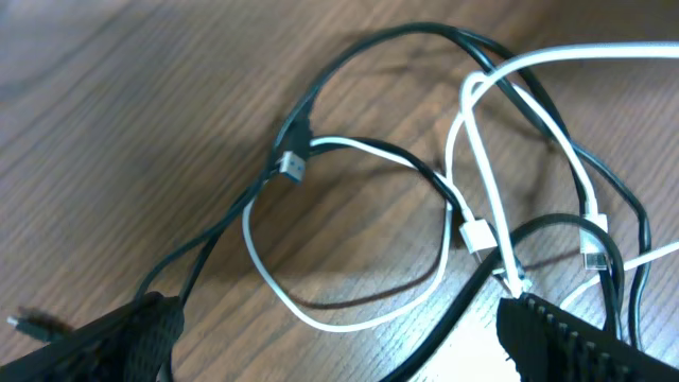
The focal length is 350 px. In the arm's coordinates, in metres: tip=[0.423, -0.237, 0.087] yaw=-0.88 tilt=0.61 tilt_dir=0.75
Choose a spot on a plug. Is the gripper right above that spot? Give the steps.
Plug: pixel (298, 142)
Spot straight below the gripper: (346, 280)
Offset right in the image ≈ -0.024 m
Offset up in the image ≈ 0.071 m
Image right, in the arm's axes = (cos(yaw), sin(yaw)) = (cos(-0.88), sin(-0.88)) = (0.637, -0.771)
Image up, in the arm's axes = (-sin(yaw), cos(yaw)) = (0.771, 0.637)
Move = offset right × image right + offset up × image up = -0.024 × (0.637, -0.771) + 0.071 × (0.771, 0.637) = (0.039, 0.064) m
Target = tip + move = (0.423, -0.237) + (0.039, 0.064) = (0.462, -0.173) m
Length of the move = √(0.039² + 0.064²) = 0.075 m
Lined up (within 0.02 m)? 0.075 ≥ 0.02, so no
